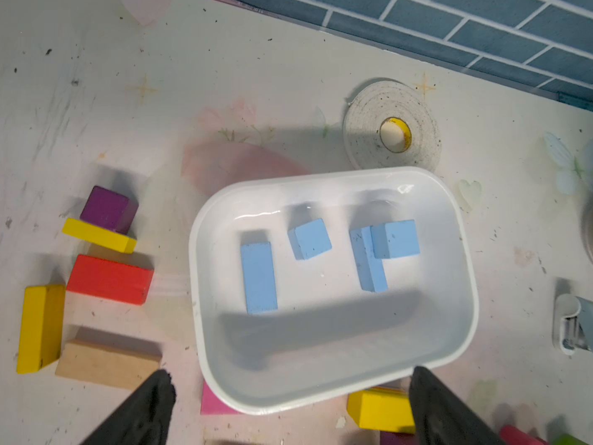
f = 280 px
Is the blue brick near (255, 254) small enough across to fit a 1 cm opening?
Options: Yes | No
No
